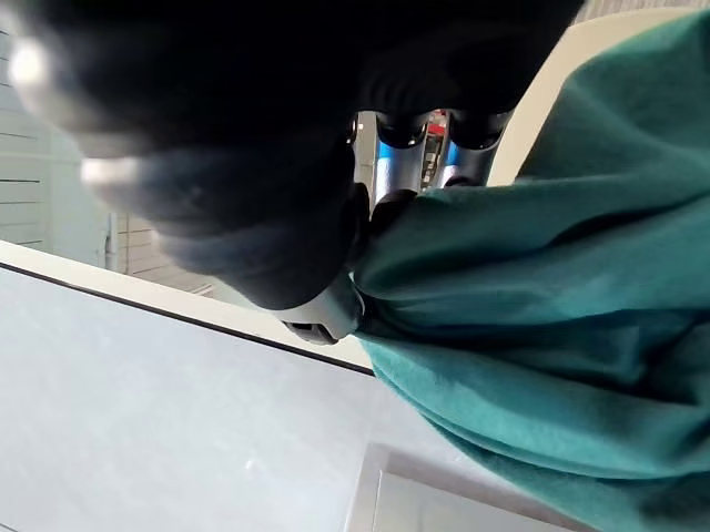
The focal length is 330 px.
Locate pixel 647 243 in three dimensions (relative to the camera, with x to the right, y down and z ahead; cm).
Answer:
(6.7, -0.8, 7.5)

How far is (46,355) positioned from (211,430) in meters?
0.29

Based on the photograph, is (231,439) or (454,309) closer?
(454,309)

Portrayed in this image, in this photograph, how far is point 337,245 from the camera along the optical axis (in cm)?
6.9

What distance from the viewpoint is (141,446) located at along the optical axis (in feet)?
1.79

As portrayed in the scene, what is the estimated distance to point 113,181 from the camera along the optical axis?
0.153 ft

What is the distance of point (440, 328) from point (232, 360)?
474 mm

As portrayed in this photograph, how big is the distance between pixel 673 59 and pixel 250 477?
2.095 feet

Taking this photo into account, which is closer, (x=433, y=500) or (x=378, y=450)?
(x=433, y=500)

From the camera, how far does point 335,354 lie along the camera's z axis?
1.601 ft

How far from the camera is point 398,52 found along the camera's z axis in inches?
1.96

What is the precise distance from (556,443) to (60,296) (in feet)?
2.13

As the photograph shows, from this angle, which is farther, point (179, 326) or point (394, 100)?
point (179, 326)

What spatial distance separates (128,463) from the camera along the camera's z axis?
555 mm

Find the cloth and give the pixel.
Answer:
(533, 311)

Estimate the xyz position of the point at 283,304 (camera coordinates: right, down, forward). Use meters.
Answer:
(-0.013, 0.005, 0.072)

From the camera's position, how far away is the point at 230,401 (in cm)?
52.1

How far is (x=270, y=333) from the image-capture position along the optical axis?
1.660 feet
